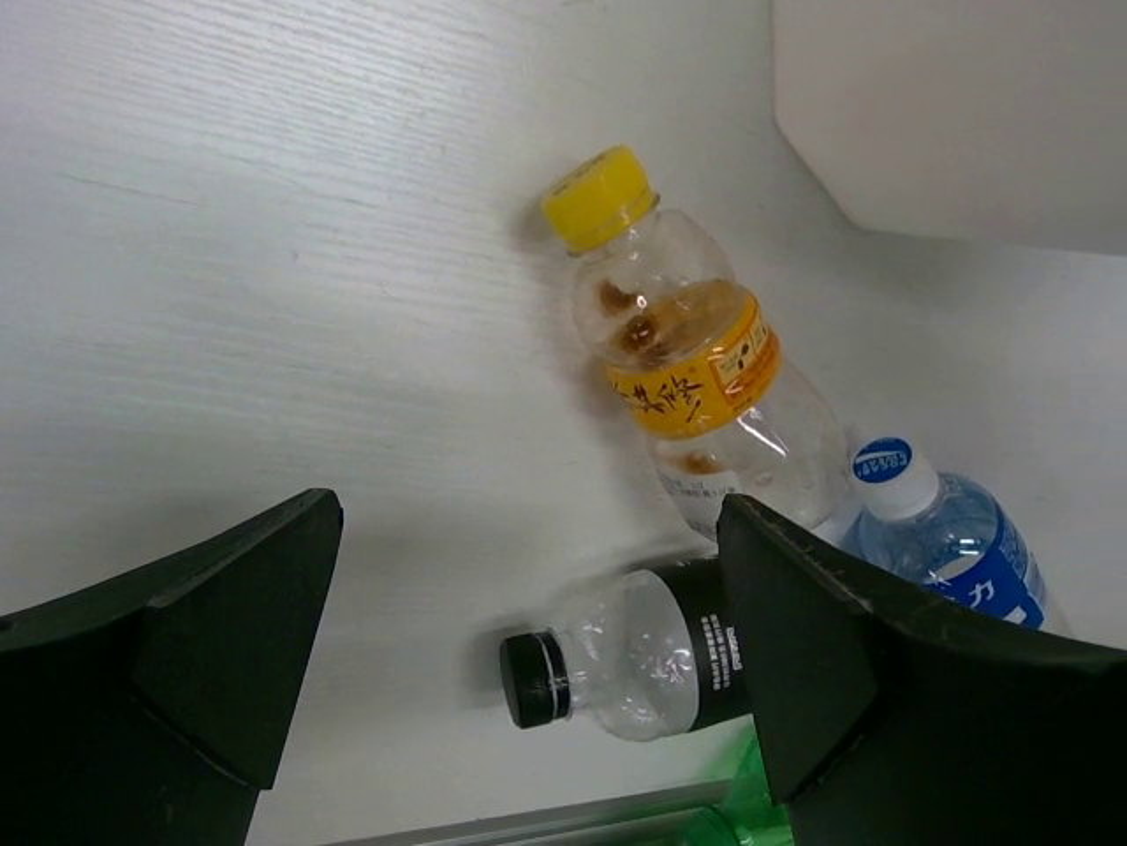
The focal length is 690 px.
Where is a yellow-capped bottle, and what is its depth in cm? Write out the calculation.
Location: (682, 339)
Opposite edges: (625, 405), (764, 318)
Apparent size = sqrt((764 - 625)**2 + (405 - 318)**2) = 164 px
True size ~ 5.3 cm
Depth = focal length * true size / apparent size = 690 * 5.3 / 164 = 22.3 cm
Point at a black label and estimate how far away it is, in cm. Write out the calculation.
Location: (694, 582)
Opposite edges: (686, 562), (722, 720)
Apparent size = sqrt((722 - 686)**2 + (720 - 562)**2) = 162 px
True size ~ 5.6 cm
Depth = focal length * true size / apparent size = 690 * 5.6 / 162 = 23.9 cm
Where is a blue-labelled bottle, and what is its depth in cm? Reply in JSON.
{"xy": [934, 527], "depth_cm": 28.9}
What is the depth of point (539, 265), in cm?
23.7
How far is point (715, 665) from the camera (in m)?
0.236
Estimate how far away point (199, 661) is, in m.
0.093
